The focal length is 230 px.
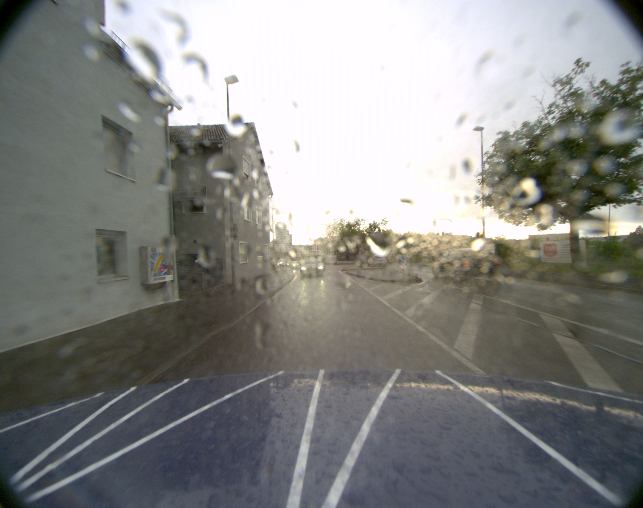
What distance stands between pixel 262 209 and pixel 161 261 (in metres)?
12.3

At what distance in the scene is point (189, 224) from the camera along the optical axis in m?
11.6

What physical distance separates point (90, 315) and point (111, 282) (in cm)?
97

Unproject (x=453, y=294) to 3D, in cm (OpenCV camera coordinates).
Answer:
(489, 143, 846)

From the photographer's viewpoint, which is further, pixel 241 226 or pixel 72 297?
pixel 241 226

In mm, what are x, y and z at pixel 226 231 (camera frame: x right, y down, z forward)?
(-4998, -1296, 11679)

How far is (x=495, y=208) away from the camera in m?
12.1

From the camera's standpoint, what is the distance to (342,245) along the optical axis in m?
64.5

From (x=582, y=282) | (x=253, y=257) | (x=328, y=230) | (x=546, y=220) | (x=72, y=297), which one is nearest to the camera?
(x=72, y=297)

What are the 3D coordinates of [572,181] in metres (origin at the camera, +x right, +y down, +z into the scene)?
(9.22, -2.78, 8.33)

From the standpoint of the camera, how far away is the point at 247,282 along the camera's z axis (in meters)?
14.2

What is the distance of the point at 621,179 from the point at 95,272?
61.0 ft

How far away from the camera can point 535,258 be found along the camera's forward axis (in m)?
17.3

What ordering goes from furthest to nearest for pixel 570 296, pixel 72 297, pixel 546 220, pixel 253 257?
pixel 253 257 → pixel 546 220 → pixel 570 296 → pixel 72 297

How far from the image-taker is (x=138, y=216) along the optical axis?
615 centimetres

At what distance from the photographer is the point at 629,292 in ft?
22.6

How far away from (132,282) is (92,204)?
206 cm

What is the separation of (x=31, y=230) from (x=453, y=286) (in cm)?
1281

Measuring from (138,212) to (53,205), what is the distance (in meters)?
1.93

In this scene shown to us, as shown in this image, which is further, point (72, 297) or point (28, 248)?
point (72, 297)

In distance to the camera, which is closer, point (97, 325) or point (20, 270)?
point (20, 270)

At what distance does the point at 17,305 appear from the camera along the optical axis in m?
3.73

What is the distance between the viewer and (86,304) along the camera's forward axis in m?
4.76
